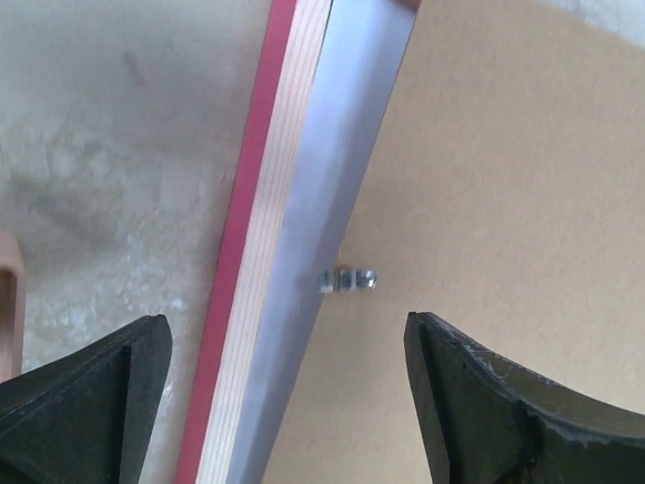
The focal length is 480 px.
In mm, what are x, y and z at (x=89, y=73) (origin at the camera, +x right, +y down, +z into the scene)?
(-77, -56, 155)

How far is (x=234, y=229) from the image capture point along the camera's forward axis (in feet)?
0.640

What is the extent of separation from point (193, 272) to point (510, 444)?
0.460ft

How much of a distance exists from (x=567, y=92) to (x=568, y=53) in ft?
0.048

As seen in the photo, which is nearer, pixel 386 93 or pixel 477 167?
pixel 477 167

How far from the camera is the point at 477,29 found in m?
0.176

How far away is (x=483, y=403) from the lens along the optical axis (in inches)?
3.60

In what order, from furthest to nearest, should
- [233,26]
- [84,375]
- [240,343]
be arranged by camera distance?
[240,343], [233,26], [84,375]

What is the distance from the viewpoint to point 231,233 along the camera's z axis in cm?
19.5

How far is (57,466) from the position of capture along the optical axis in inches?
3.23

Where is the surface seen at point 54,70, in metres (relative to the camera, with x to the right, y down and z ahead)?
(-0.086, -0.055, 0.150)

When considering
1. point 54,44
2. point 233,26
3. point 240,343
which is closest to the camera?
point 54,44

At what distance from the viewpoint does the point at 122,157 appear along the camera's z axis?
166 mm

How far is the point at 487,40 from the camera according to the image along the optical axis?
177 millimetres

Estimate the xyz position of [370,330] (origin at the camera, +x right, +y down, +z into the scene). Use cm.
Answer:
(1.9, 3.6, 19.3)

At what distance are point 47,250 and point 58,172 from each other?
0.088ft

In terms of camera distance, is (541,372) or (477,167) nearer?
(477,167)

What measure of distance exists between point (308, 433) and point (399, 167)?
0.118 m

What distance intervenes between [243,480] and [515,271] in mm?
160

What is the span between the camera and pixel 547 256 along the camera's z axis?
20.7 cm

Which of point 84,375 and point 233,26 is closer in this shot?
point 84,375

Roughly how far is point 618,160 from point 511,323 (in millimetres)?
83

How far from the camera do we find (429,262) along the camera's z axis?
0.191 m
